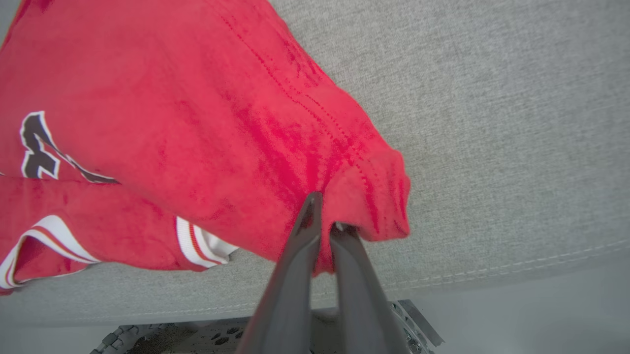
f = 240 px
### Is the grey woven-fabric table at (492,98) nearer than 0.06 metres to the camera or not? Answer in JSON.
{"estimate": false}

### i need the depth for the surface at (439,96)
Report lengths in m. A rough figure will do. Answer in JSON.
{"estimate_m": 0.13}

### Camera-to-surface at (200,242) range? Report lengths in m. A rough figure will do. Answer in JSON.
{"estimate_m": 0.14}

### Which is nearest the camera out of the surface at (359,268) and the surface at (514,169)? Answer in JSON.
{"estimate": "surface at (359,268)"}

### distance camera the surface at (70,146)
Report lengths in m. A rough figure will do. Answer in JSON.
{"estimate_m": 0.13}

### Kindly provide the distance between the surface at (70,146) and the grey woven-fabric table at (492,98). Report lengths in m. A rough figure will do. Answer in JSON.
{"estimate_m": 0.23}

